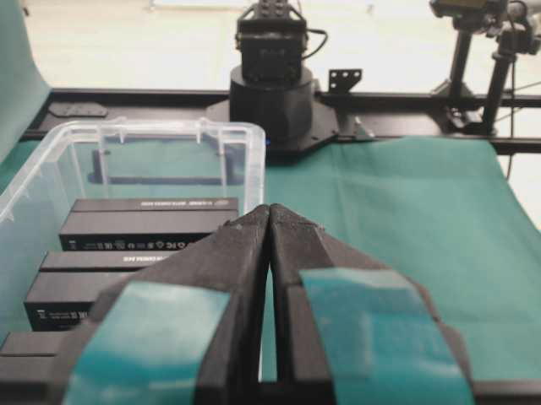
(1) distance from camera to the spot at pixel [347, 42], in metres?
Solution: 2.821 m
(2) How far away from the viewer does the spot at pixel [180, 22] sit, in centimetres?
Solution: 319.6 cm
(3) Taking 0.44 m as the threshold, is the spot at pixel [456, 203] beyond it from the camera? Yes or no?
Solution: yes
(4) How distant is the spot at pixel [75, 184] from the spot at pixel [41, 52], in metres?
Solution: 2.495 m
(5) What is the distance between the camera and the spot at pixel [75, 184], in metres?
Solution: 0.510 m
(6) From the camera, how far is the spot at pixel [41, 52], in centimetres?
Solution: 270.7 cm
